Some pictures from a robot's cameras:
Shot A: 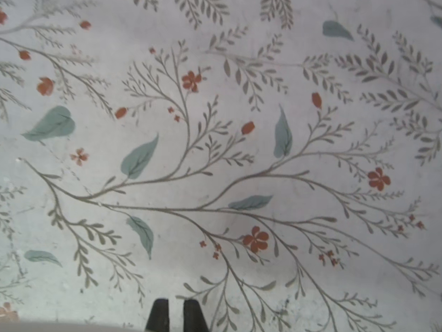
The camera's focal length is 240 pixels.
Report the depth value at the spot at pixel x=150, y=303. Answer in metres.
around 0.141 m
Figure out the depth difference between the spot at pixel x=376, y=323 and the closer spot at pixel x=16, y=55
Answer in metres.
around 0.031 m
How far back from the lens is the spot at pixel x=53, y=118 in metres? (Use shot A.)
around 0.141 m
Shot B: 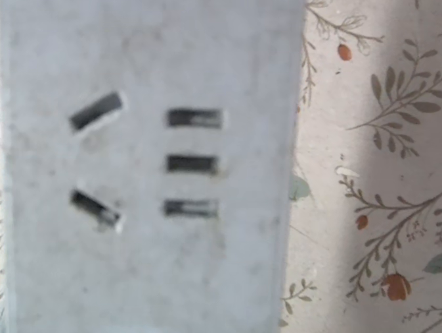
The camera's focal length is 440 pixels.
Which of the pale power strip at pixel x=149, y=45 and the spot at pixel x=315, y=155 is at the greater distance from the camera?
the spot at pixel x=315, y=155
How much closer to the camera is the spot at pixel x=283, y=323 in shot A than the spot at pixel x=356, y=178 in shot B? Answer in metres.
0.071 m
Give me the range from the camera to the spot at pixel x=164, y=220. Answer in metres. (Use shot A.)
around 0.149 m
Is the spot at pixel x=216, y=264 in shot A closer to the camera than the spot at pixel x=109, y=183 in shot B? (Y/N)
N
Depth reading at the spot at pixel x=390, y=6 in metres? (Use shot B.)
around 0.228 m
